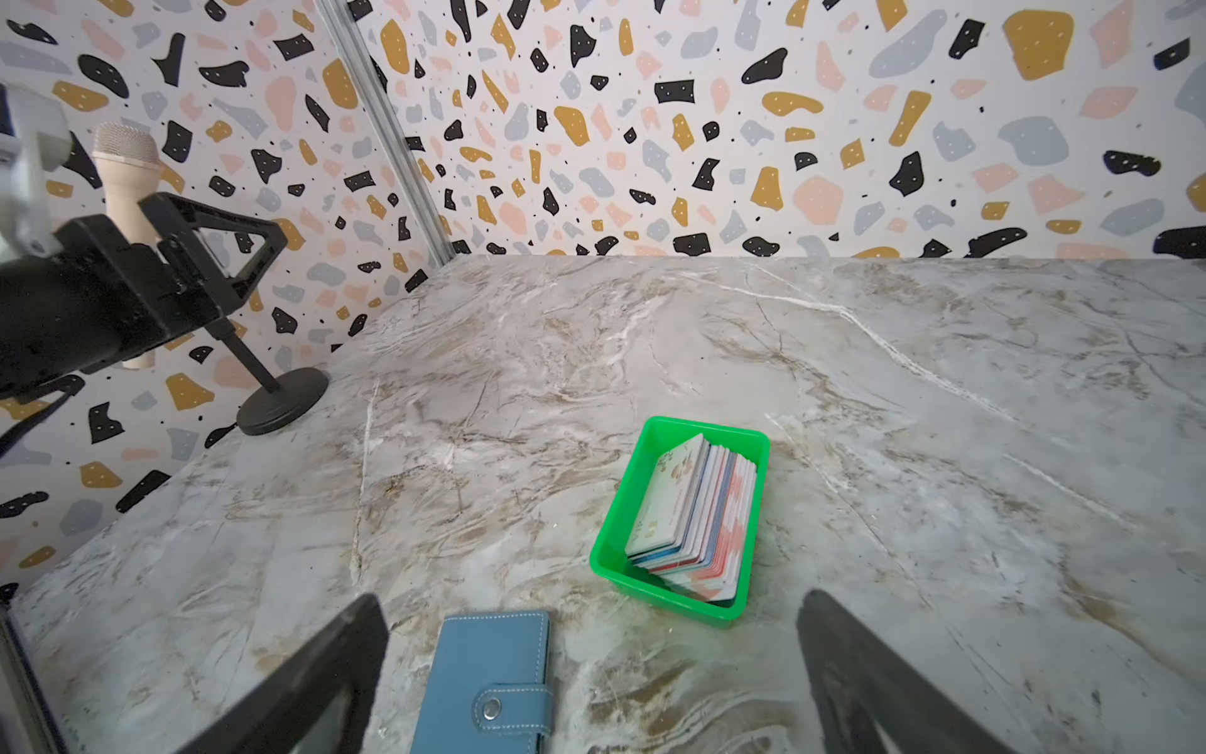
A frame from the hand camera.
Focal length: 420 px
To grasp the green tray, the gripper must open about 3.8 inches.
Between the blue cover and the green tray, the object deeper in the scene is the green tray.
